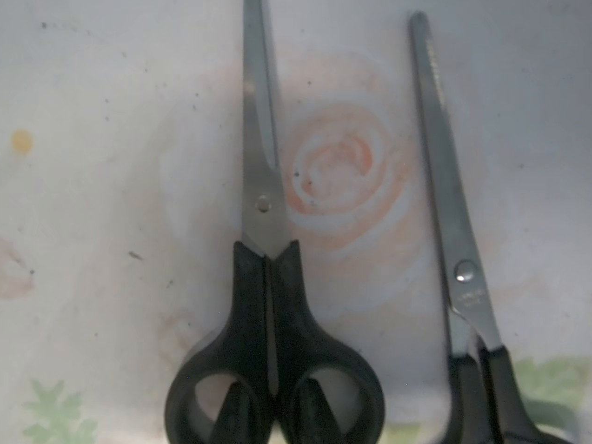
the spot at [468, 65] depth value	9.4 centimetres
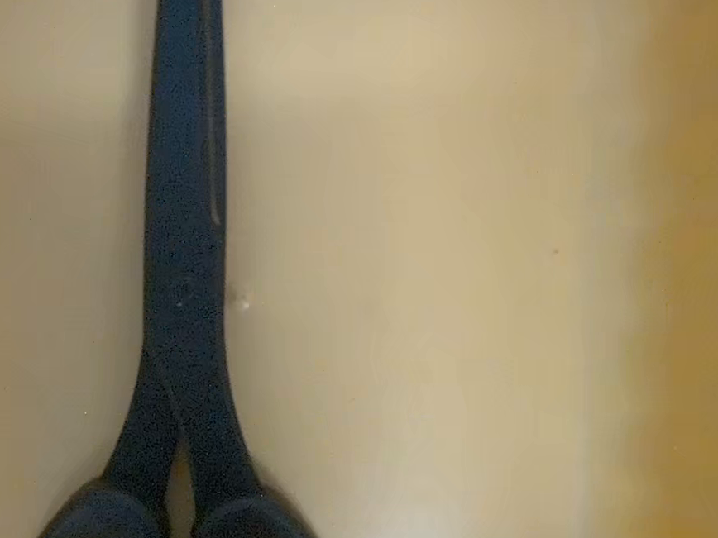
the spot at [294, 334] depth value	10.8 centimetres
